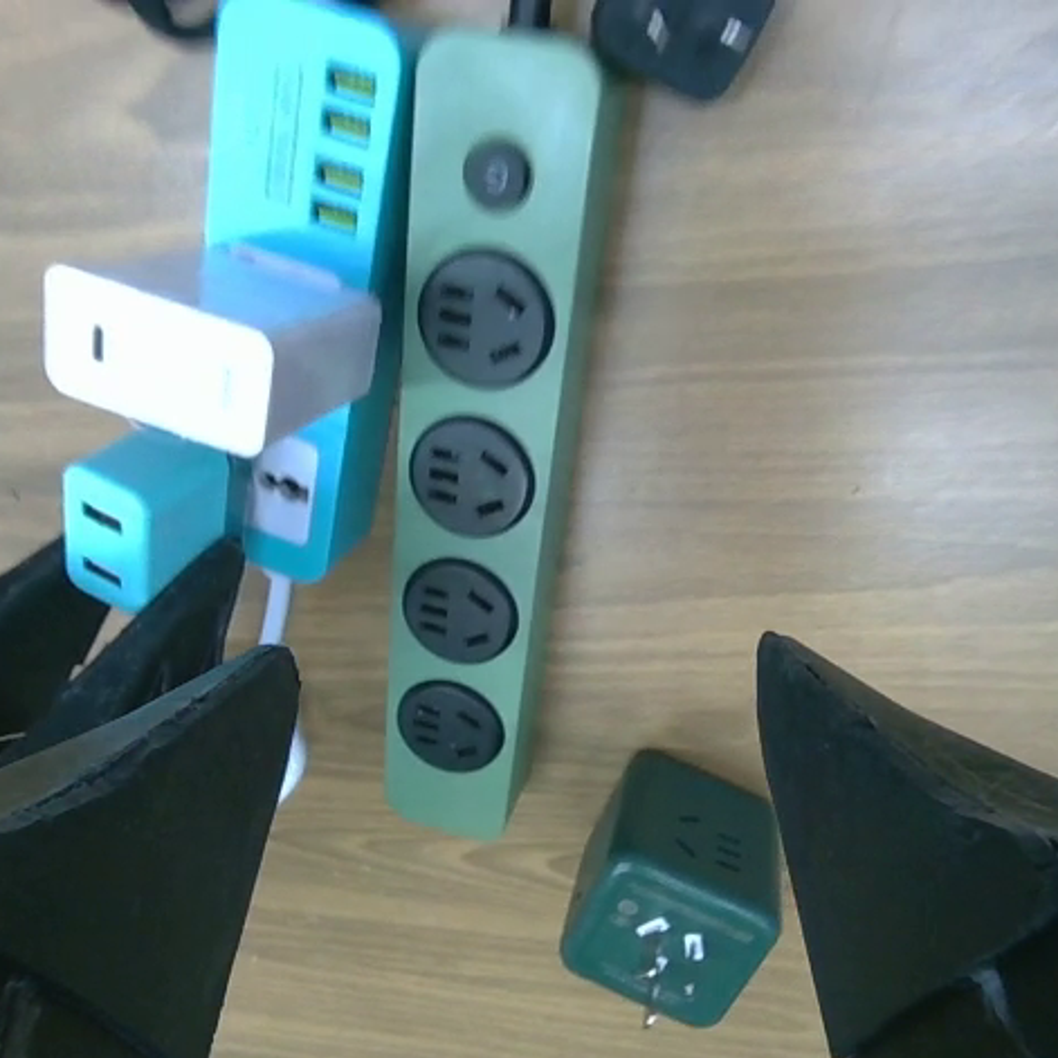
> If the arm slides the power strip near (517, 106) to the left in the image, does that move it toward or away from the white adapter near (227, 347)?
Toward.
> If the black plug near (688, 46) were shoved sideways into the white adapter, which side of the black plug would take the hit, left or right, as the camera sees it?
Left.
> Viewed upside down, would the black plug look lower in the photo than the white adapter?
Yes.
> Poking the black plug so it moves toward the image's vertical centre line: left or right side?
Right.
